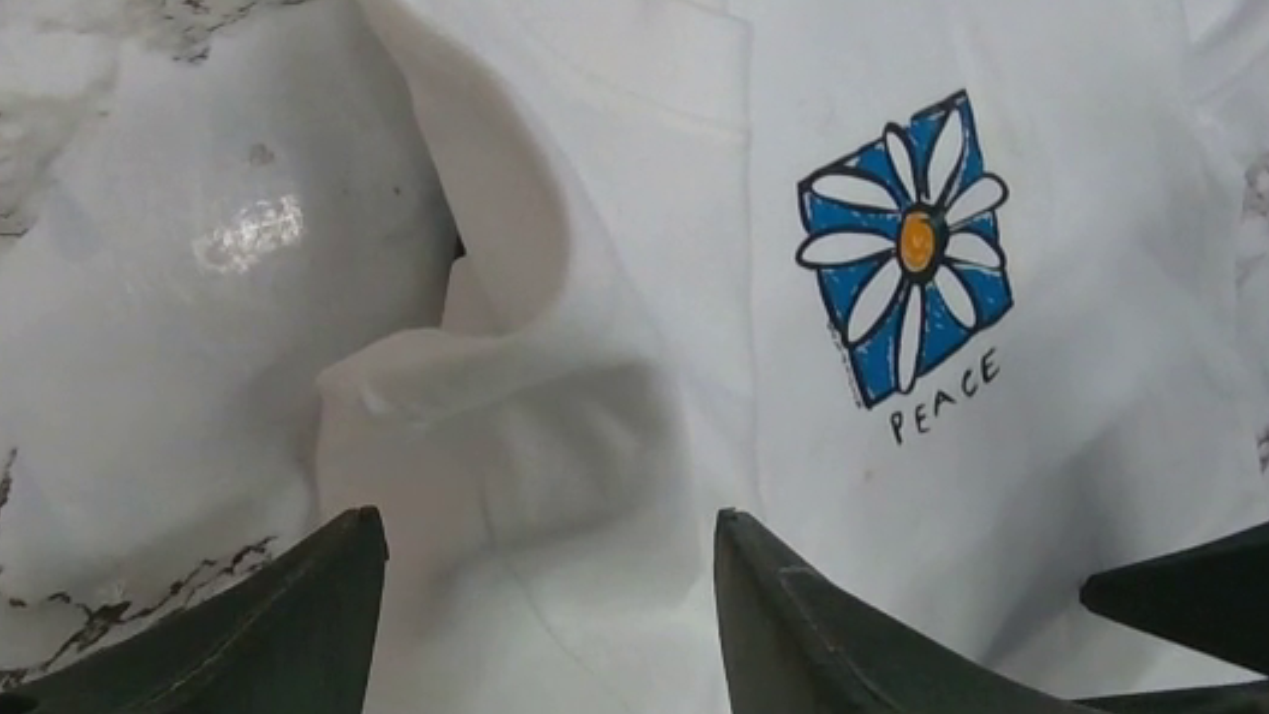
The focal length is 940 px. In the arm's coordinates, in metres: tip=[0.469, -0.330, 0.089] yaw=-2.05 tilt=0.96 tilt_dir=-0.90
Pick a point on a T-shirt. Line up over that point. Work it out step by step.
T-shirt: pixel (832, 174)
Where the gripper would land: (487, 514)
Gap right in the picture ~ 0.118 m
Gap up in the picture ~ 0.079 m
Picture right, in the arm's axes = (cos(yaw), sin(yaw)) = (cos(-2.05), sin(-2.05)) = (-0.461, -0.887)
Picture up, in the arm's axes = (-sin(yaw), cos(yaw)) = (0.887, -0.461)
Move = gap right * picture right + gap up * picture up = 0.118 * (-0.461, -0.887) + 0.079 * (0.887, -0.461) = (0.016, -0.141) m
New position = tip + move = (0.469, -0.330) + (0.016, -0.141) = (0.485, -0.471) m
Length of the move = sqrt(0.016**2 + (-0.141)**2) = 0.142 m
Lined up to begin with (within 0.02 m)? 0.142 >= 0.02, so no
